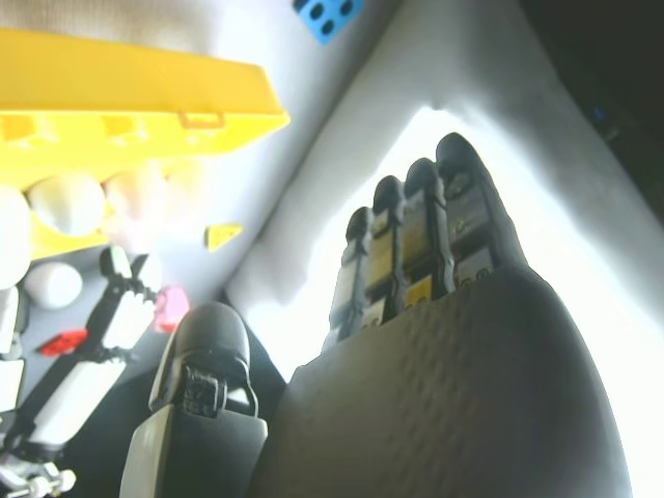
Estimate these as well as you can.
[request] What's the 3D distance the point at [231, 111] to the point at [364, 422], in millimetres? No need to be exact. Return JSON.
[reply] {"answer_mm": 171}
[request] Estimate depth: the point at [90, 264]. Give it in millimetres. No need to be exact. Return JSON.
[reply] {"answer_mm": 314}
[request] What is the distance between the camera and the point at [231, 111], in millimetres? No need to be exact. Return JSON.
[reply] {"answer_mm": 180}
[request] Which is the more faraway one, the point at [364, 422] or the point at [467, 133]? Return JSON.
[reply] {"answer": "point at [467, 133]"}
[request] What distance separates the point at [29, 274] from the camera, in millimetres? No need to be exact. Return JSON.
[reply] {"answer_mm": 264}
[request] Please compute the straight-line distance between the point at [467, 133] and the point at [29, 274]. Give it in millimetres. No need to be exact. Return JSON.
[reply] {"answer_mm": 367}
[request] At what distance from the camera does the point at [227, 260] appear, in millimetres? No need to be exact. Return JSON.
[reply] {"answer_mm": 510}
